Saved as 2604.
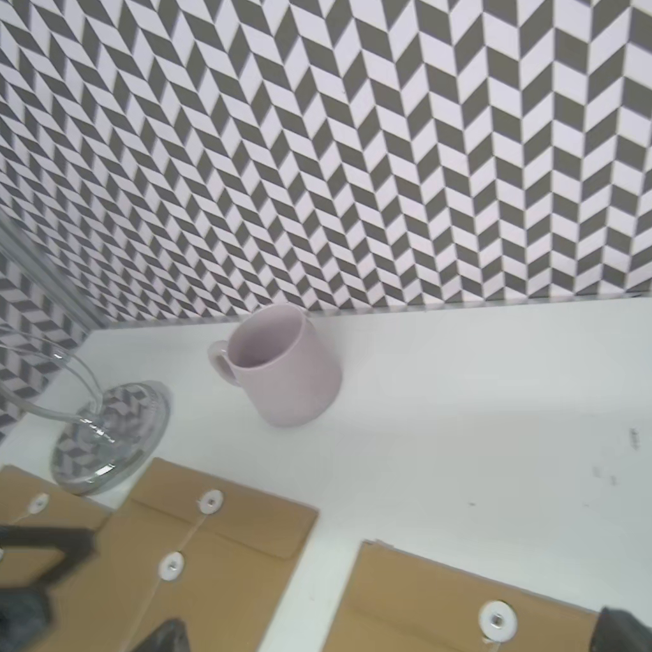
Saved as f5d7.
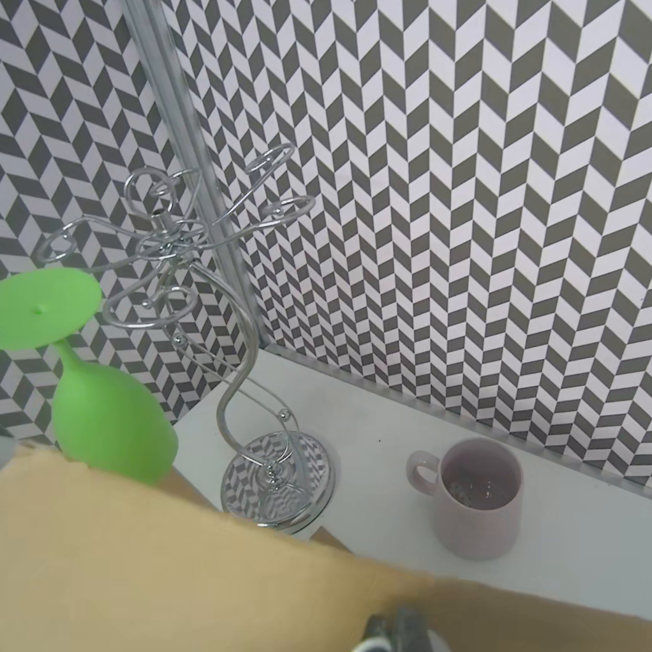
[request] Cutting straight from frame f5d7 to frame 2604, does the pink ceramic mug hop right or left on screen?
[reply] Left.
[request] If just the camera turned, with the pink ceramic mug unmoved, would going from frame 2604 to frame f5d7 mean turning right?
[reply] No.
